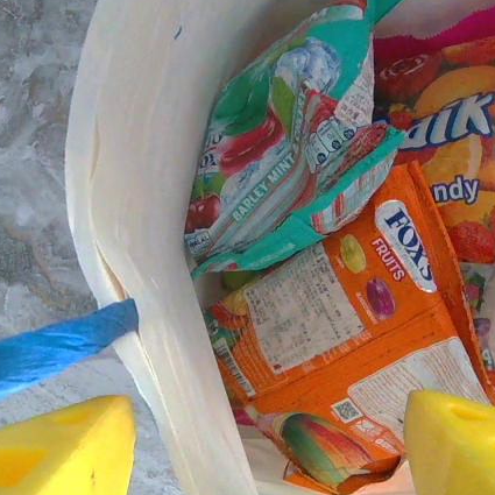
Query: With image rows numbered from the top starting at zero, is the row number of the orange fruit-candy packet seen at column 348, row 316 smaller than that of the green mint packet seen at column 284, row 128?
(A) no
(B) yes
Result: (A) no
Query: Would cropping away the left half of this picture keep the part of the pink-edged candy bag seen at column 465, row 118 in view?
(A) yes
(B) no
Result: (A) yes
